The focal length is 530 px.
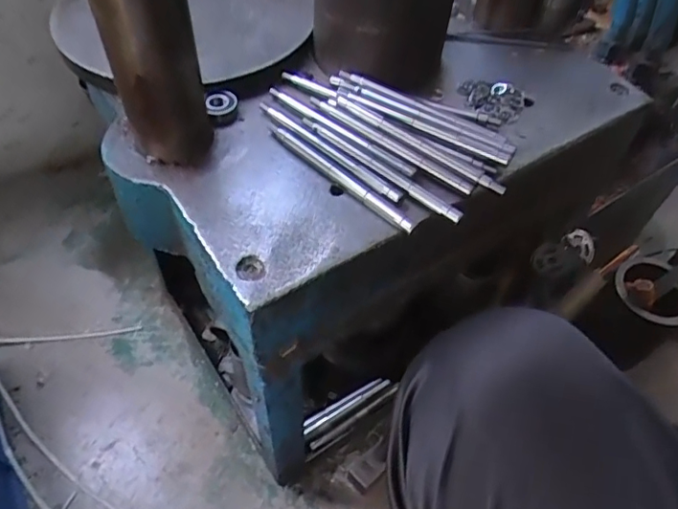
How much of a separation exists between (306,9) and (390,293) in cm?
31.6

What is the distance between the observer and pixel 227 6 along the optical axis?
21.61 inches

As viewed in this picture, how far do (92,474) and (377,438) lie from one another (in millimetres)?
387

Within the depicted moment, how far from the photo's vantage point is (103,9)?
0.347m

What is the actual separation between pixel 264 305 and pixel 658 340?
0.723 m

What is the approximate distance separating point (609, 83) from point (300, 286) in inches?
15.53

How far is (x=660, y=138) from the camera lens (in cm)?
69.6

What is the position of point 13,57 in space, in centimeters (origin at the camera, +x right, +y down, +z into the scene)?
(-54.5, -33.0, 89.4)

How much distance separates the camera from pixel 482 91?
504 mm

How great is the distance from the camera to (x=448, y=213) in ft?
1.347

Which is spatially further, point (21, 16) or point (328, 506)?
point (21, 16)

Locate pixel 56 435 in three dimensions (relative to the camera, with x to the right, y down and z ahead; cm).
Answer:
(-39.0, 25.0, 73.5)

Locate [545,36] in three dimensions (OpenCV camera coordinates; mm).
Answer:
(232, -245, 599)

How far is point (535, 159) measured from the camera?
18.22 inches

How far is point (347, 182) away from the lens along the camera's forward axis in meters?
0.428

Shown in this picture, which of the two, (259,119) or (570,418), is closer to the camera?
(570,418)

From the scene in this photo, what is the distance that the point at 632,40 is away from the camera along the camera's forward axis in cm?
68.6

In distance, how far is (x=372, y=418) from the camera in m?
0.725

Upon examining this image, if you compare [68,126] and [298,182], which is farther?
[68,126]

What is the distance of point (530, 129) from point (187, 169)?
308 mm

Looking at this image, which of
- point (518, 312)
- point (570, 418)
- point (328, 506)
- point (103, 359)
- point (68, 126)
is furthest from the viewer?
point (68, 126)

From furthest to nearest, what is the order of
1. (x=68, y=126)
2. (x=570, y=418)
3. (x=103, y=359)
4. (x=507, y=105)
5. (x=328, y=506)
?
1. (x=68, y=126)
2. (x=103, y=359)
3. (x=328, y=506)
4. (x=507, y=105)
5. (x=570, y=418)

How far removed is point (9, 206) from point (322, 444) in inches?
28.25
